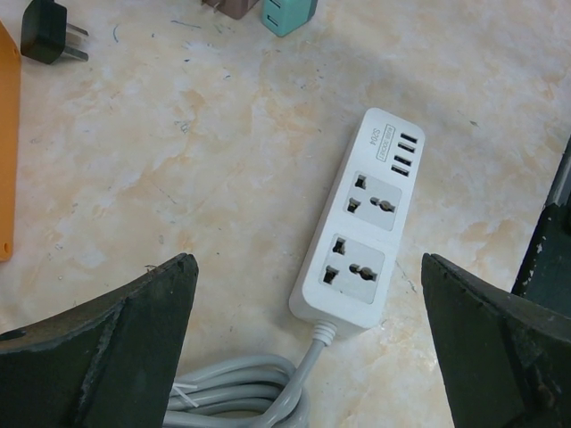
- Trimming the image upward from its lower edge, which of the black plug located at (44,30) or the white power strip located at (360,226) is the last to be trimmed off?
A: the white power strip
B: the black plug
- B
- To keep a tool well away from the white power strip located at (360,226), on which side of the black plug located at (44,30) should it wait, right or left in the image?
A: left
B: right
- A
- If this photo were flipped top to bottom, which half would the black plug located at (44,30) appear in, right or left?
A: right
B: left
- B
